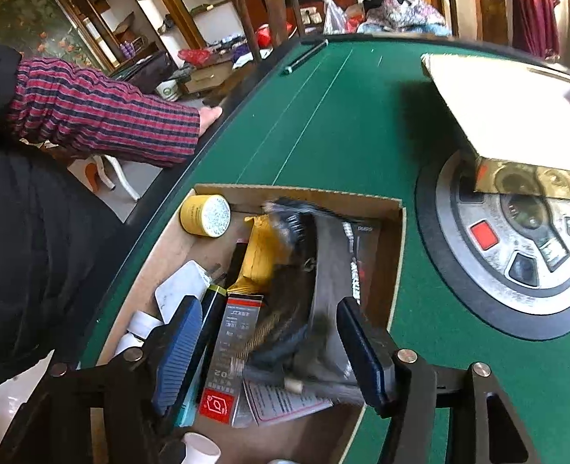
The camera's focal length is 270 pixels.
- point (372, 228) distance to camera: 20 cm
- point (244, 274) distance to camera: 19 cm
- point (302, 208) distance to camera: 17 cm
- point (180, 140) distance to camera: 33 cm
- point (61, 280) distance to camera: 27 cm
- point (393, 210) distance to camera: 18 cm
